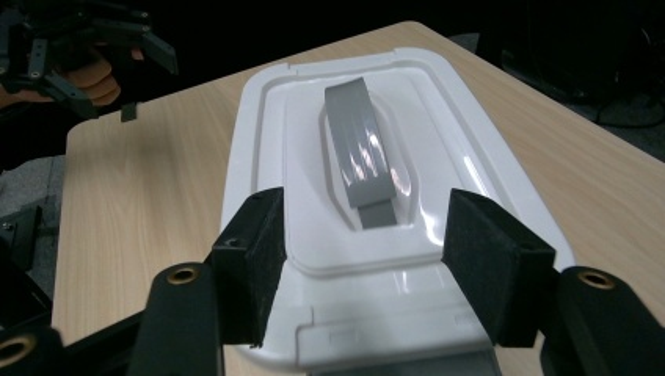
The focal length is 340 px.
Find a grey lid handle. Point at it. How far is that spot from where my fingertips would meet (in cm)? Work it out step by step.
Where the fingertips would meet: at (359, 207), depth ≈ 11.2 cm
Grey lid handle: at (352, 118), depth ≈ 20.2 cm
Forward = object depth - fingertip depth = 20.2 - 11.2 = 9.0 cm
Right of the fingertips ≈ 0.3 cm
Down from the fingertips ≈ -4.8 cm
Straight-line distance = sqrt(forward^2 + right^2 + down^2) = sqrt(9.0^2 + 0.3^2 + (-4.8)^2) = 10.2 cm
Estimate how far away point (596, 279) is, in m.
0.067
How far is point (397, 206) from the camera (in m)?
0.183
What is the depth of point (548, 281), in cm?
7.0
